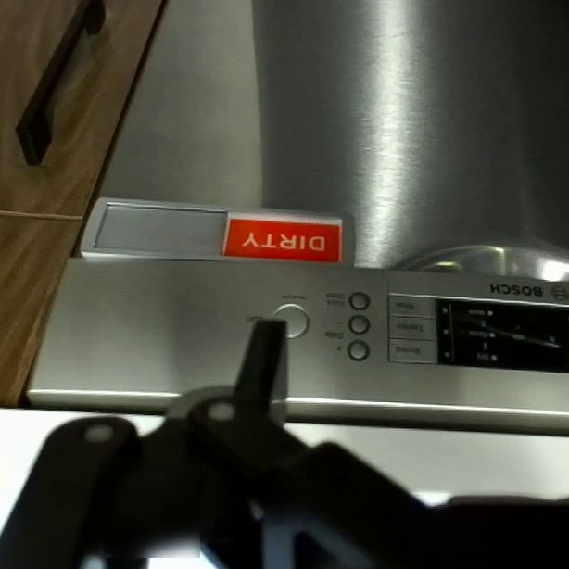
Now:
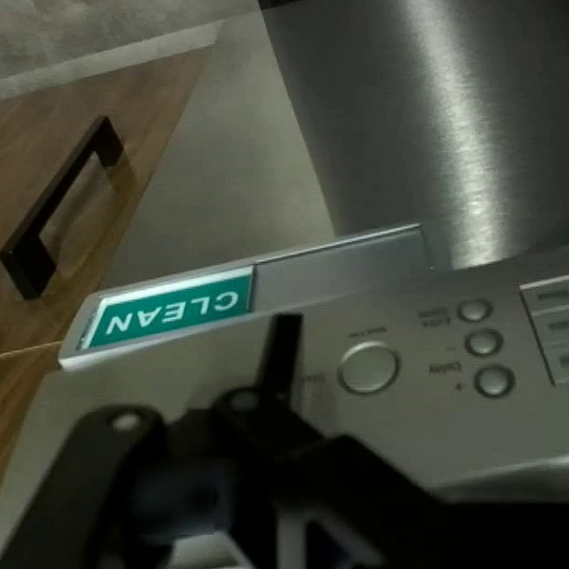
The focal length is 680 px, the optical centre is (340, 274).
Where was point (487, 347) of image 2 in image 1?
[360, 329]
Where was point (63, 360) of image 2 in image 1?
[82, 252]
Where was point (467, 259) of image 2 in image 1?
[363, 254]
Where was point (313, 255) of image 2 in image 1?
[269, 221]
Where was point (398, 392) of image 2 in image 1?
[304, 342]
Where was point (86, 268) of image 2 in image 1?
[78, 147]
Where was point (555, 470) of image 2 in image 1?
[374, 407]
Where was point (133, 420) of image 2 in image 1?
on the gripper
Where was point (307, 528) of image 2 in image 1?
on the gripper
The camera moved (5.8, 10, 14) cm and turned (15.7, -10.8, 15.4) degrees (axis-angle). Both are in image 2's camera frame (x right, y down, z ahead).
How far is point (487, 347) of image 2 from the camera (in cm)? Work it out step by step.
In image 1: (360, 329)
Lens distortion: small
Without the rotation = (360, 329) rotated by (-15.7, 10.8, -15.4) degrees = (537, 502)
Disparity in y = 502 − 347 = 155 px
Pixels from centre = 502 − 274 = 228 px
Depth = (focal length × move down − pixels from centre × move ahead) / disparity = (680 × 10 − 228 × 14) / 155 = (6800 − 3192) / 155 = 3608 / 155 = 23.3 cm
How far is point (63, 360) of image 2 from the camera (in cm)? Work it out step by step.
In image 1: (82, 252)
Lens distortion: small
Without the rotation = (82, 252) rotated by (-15.7, 10.8, -15.4) degrees = (241, 489)
Disparity in x = 241 − 63 = 178 px
Pixels from centre = 241 − 340 = -99 px
Depth = (focal length × move right − pixels from centre × move ahead) / disparity = (680 × 5.8 − (-99) × 14) / 178 = (3944 − (-1386)) / 178 = 5330 / 178 = 29.9 cm
